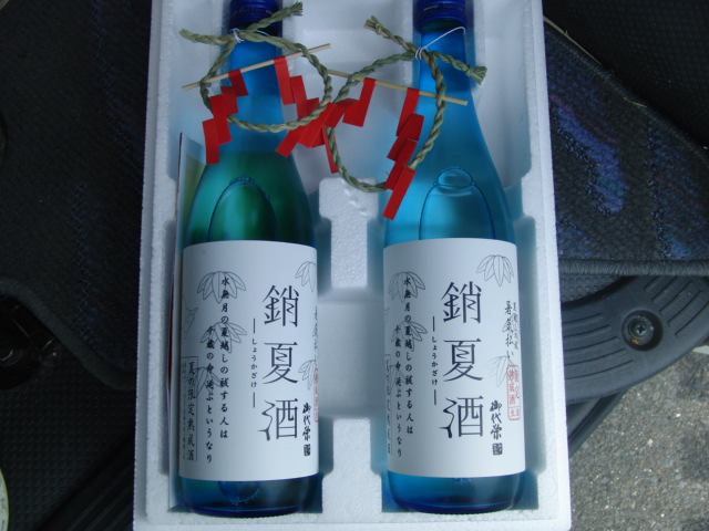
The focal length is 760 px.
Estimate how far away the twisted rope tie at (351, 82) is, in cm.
41.7
